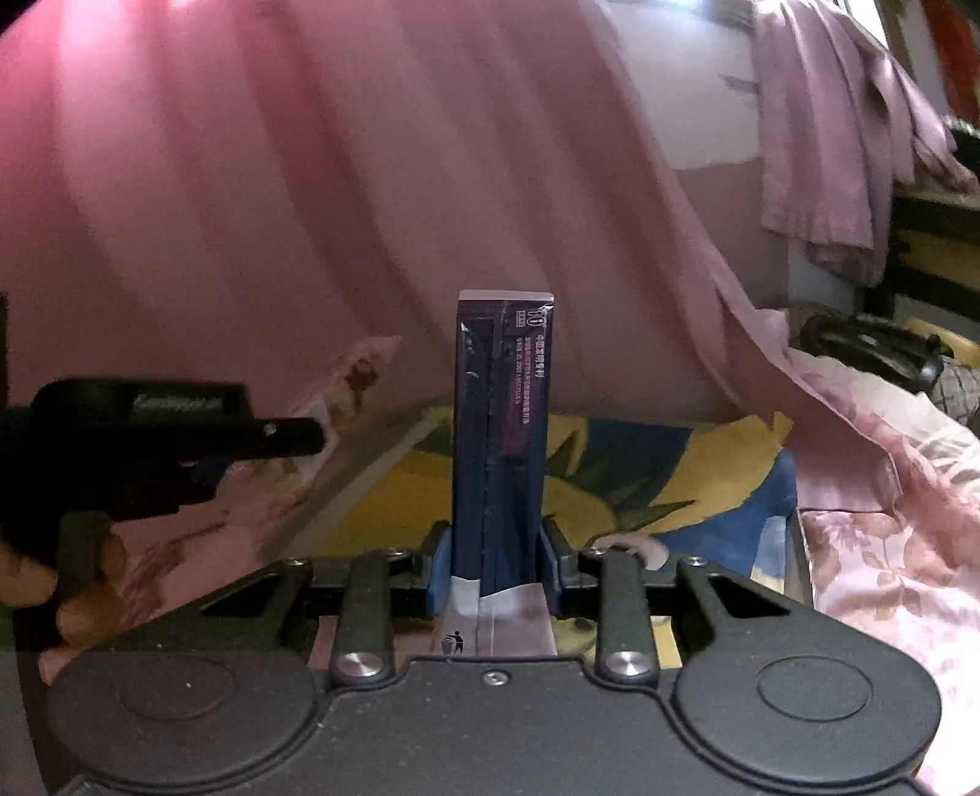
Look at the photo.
What width must the gripper clear to close on the dark blue snack packet located at <505, 330>, in mm? Number only.
25

which one is more distant the lilac cloth located at <814, 191> or the dark blue snack packet located at <505, 330>
lilac cloth

How long does the dark blue snack packet located at <505, 330> measure from end to end, in mm? Number only.
82

Compute the norm of the vector from the dark blue snack packet located at <505, 330> to the lilac cloth located at <814, 191>. [mm] Number only.
628

